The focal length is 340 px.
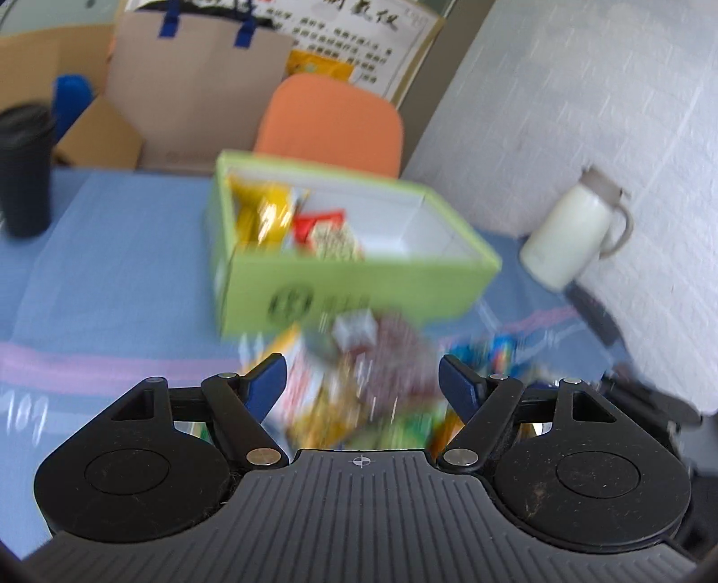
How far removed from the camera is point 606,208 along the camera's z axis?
0.523 m

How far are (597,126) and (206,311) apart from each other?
873 millimetres

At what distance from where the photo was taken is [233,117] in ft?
2.260

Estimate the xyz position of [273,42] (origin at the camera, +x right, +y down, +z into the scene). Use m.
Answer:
(-0.219, -0.563, 0.620)

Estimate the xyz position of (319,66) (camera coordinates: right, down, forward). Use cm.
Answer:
(-14.6, -66.1, 87.0)

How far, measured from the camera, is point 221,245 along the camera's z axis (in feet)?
0.781

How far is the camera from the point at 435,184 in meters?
1.116

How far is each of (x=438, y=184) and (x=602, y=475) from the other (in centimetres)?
114.0

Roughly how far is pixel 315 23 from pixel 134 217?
2.798 ft

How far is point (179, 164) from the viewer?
2.269 feet

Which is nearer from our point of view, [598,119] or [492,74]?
[598,119]

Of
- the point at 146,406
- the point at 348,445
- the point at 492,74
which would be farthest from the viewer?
the point at 492,74

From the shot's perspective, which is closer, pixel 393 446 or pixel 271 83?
pixel 393 446

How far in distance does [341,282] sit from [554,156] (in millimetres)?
751

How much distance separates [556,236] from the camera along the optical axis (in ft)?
1.949

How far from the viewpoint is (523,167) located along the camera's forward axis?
31.82 inches

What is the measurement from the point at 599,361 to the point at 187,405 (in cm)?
64.2

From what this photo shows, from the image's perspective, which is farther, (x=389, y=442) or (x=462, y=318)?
(x=462, y=318)

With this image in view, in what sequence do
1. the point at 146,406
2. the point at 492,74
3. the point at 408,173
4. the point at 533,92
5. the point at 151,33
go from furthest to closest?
the point at 408,173
the point at 492,74
the point at 533,92
the point at 151,33
the point at 146,406

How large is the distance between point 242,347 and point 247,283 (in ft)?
0.208

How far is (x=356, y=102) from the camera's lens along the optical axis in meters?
0.711

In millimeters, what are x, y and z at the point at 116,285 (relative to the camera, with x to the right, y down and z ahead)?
(-221, 3, 236)

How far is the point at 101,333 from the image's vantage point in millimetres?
199
